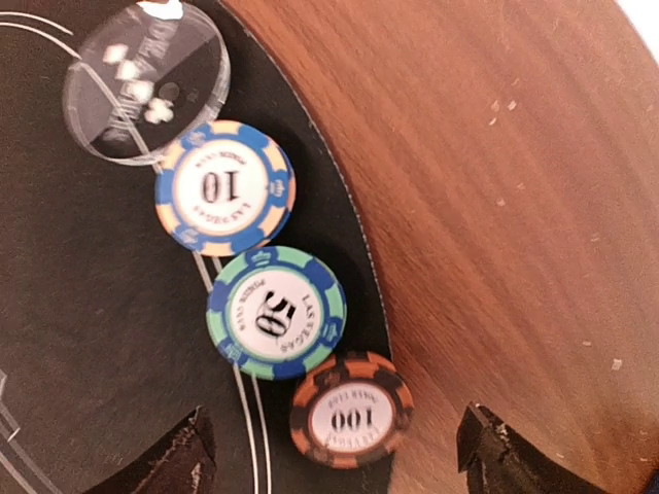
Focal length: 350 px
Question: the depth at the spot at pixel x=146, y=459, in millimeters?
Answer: I'd say 61 mm.

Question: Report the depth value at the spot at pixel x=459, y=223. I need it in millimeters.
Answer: Estimated at 117 mm.

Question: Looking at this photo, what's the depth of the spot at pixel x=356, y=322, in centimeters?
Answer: It's about 11.1 cm away.

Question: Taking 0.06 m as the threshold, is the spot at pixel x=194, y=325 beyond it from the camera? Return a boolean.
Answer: true

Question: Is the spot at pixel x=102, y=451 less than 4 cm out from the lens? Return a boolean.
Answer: false

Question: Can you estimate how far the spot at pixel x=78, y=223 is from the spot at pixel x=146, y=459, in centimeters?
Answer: About 8.3 cm.

